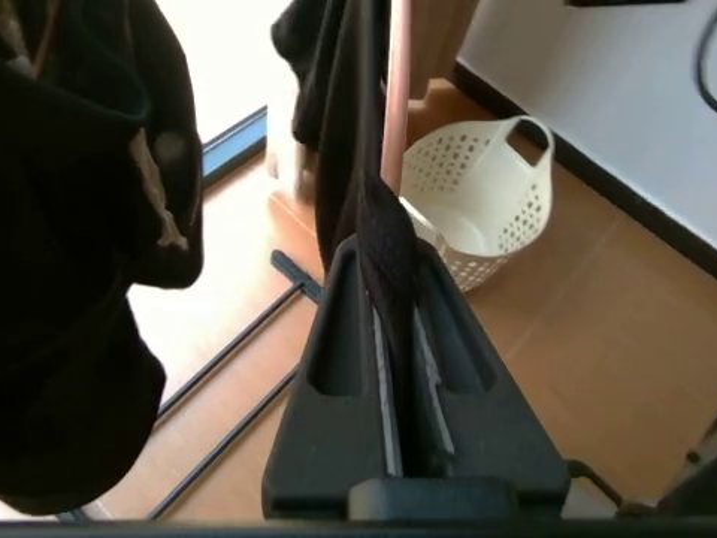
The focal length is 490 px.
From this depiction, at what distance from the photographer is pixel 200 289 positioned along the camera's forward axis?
53.67 inches

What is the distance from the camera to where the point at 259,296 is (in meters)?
1.377

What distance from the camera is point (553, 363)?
1.363m

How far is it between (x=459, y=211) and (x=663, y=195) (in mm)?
668

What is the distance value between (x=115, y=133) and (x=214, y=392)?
1035mm

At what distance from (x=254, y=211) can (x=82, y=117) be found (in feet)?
4.145

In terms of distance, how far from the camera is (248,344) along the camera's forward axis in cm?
130.2

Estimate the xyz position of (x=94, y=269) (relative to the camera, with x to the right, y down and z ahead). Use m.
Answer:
(-0.176, 0.000, 0.317)

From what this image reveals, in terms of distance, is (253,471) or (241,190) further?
(241,190)

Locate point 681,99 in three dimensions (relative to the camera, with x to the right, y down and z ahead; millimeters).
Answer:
(915, -481, 1364)

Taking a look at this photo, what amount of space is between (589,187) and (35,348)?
5.863 feet

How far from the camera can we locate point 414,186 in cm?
144.8

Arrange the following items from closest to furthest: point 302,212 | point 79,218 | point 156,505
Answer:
point 79,218 < point 156,505 < point 302,212

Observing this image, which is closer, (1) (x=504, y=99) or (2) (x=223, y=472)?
(2) (x=223, y=472)

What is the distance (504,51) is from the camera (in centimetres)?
166.8

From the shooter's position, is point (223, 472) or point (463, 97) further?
point (463, 97)

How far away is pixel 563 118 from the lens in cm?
167.2

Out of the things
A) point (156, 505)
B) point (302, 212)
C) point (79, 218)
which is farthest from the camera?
point (302, 212)

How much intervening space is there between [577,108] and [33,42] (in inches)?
65.10

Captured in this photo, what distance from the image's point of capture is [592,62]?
4.894ft

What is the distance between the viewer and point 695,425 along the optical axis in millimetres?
1318

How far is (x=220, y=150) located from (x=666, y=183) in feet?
4.661

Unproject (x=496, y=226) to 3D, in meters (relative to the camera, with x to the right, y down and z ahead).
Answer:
(0.415, -0.128, 1.457)
